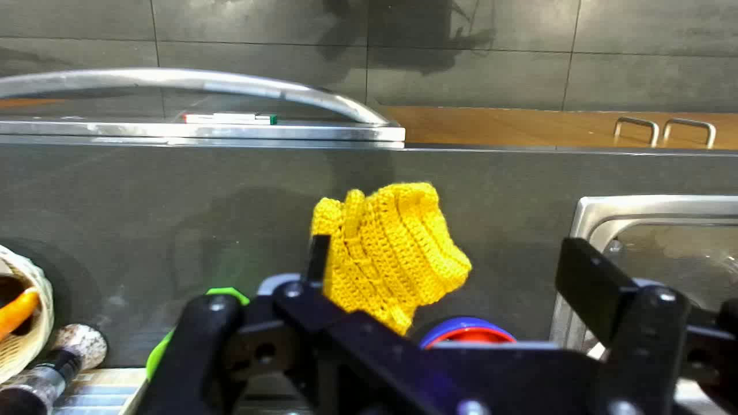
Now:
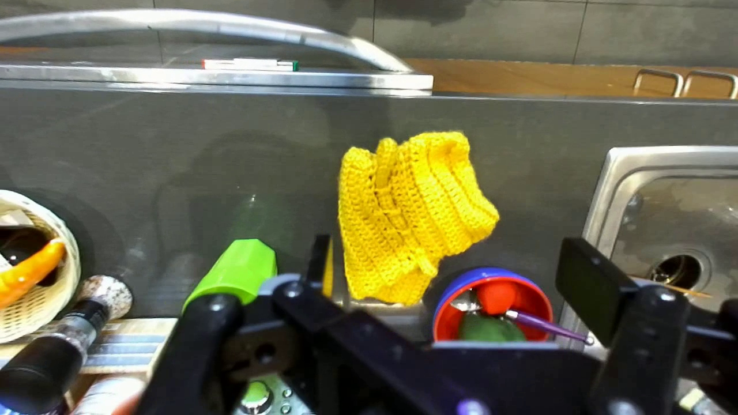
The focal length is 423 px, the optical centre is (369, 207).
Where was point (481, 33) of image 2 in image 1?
[471, 82]
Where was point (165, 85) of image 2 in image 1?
[147, 139]
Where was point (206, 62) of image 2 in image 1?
[188, 117]
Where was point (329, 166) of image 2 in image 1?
[303, 217]
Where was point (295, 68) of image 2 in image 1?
[273, 121]
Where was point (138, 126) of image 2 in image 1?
[119, 178]
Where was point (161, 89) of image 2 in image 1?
[142, 143]
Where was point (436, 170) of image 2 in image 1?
[406, 220]
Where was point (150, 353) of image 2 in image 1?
[119, 405]
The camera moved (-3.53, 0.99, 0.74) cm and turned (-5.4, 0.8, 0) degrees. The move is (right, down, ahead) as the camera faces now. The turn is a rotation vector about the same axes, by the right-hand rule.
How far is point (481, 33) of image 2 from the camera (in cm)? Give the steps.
Match in image 1: (471, 82)
Lens distortion: small
Without the rotation = (471, 82) rotated by (5.4, -0.8, 0) degrees = (468, 38)
Disparity in x = 468 - 481 = -13 px
Pixels from centre = 468 - 369 = 99 px
Depth = (focal length * move right - pixels from centre * move ahead) / disparity = (423 * (-3.53) - 99 * 0.74) / (-13) = (-1493.19 - 73.26) / (-13) = -1566.45 / (-13) = 120.5 cm
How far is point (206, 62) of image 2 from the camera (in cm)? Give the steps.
Match in image 1: (188, 117)
Lens distortion: small
Without the rotation = (188, 117) rotated by (5.4, -0.8, 0) degrees = (176, 74)
Disparity in x = 176 - 206 = -30 px
Pixels from centre = 176 - 369 = -193 px
Depth = (focal length * move right - pixels from centre * move ahead) / disparity = (423 * (-3.53) - (-193) * 0.74) / (-30) = (-1493.19 - (-142.82)) / (-30) = -1350.37 / (-30) = 45.0 cm
